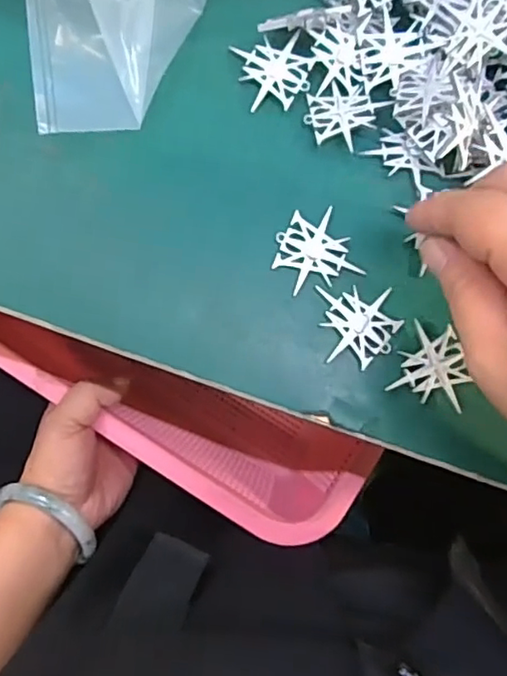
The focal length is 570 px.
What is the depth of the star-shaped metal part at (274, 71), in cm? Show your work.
Edge pixels: (270, 45), (285, 111)
Actual size ≈ 3.2 cm
Size in the image = √((285 - 270)² + (111 - 45)²) = 68 px
Depth = focal length × actual size / size in the image = 570 × 3.2 / 68 = 26.8 cm
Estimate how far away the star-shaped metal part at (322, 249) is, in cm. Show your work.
Edge pixels: (271, 263), (349, 239)
Actual size ≈ 3.6 cm
Size in the image = √((349 - 271)² + (263 - 239)²) = 82 px
Depth = focal length × actual size / size in the image = 570 × 3.6 / 82 = 25.0 cm
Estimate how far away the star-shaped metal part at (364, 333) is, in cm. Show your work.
Edge pixels: (319, 324), (403, 324)
Actual size ≈ 3.7 cm
Size in the image = 403 - 319 = 84 px
Depth = focal length × actual size / size in the image = 570 × 3.7 / 84 = 25.1 cm
